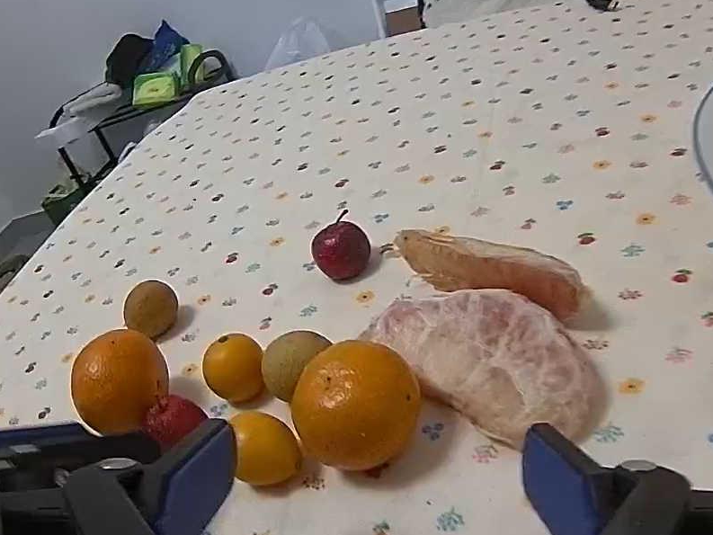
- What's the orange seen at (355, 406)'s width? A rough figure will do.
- I'd estimate 4 cm.
